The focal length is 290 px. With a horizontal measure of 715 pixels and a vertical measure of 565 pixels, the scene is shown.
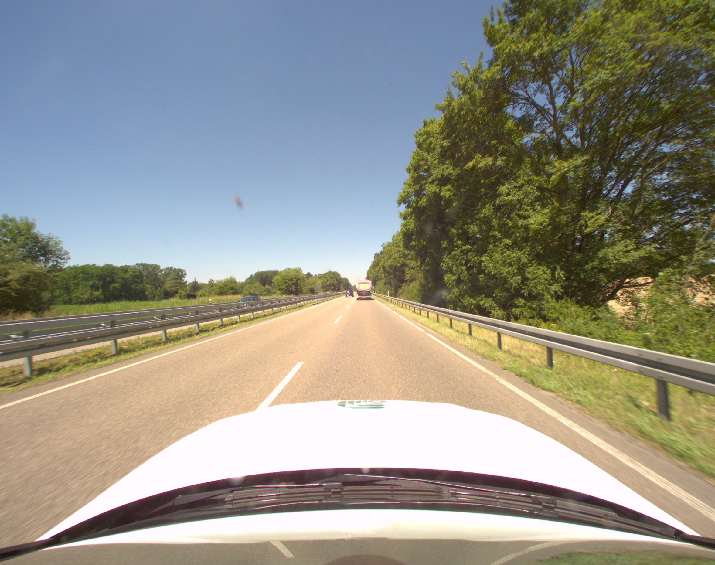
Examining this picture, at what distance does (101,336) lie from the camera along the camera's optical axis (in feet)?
23.7

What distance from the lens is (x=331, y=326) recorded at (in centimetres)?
1305

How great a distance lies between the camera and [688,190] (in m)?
11.9

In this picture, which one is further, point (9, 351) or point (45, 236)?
point (45, 236)

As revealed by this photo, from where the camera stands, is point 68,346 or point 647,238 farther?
point 647,238

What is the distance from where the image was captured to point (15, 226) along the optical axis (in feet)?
75.8

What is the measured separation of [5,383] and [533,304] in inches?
546

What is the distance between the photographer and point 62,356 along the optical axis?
7292mm

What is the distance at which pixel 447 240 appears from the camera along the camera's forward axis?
2172cm

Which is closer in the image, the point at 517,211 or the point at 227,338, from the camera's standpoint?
the point at 227,338

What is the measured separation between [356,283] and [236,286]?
29867mm

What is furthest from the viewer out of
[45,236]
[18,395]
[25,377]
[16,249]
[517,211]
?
[45,236]

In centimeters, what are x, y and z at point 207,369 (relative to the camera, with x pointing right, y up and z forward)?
(-299, -173, 585)

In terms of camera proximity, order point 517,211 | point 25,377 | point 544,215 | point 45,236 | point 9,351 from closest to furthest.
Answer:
point 9,351
point 25,377
point 544,215
point 517,211
point 45,236

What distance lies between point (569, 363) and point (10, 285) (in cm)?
3512

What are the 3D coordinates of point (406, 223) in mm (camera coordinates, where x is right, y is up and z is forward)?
(4076, 4828, 24562)

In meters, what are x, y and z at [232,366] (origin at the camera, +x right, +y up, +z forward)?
(-2.61, -1.74, 6.14)

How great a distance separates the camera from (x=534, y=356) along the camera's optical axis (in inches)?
251

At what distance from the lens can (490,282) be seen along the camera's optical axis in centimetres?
1257

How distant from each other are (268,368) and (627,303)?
12275mm

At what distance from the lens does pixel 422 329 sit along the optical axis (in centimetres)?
1146

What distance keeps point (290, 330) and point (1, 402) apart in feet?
26.0

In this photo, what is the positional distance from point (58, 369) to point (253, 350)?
12.8 ft
